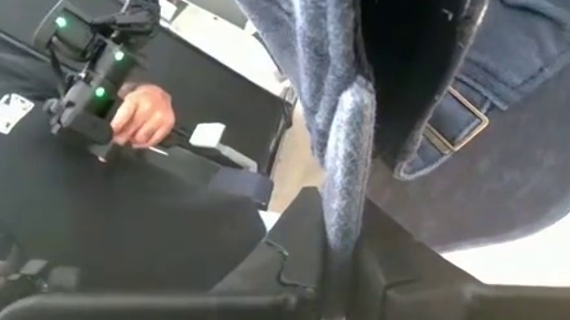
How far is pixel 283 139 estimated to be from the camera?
2.988 meters

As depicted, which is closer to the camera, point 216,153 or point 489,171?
point 489,171

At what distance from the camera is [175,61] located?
2.491 metres

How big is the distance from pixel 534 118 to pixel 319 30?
0.481ft

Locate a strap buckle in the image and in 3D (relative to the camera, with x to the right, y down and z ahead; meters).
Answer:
(454, 121), at (0.074, -0.017, 0.180)

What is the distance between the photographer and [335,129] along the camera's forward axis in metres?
0.075

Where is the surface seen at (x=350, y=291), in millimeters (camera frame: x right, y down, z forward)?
(13, 26, 85)

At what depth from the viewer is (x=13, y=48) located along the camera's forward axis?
2.037 meters

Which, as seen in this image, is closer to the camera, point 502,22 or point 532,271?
point 502,22

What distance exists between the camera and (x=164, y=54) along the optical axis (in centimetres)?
244.8

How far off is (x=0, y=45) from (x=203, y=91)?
3.518 ft

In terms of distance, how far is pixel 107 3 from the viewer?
2276 millimetres

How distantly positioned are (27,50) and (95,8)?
16.63 inches

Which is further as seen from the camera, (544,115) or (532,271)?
(532,271)

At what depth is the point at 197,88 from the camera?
2.555 meters

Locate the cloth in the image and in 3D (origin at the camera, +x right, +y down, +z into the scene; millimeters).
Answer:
(345, 158), at (11, 0, 74)

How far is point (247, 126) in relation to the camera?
108.93 inches

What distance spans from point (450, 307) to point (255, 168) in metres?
1.976

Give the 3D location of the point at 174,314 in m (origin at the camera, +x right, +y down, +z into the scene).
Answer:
(-0.009, 0.013, 0.035)
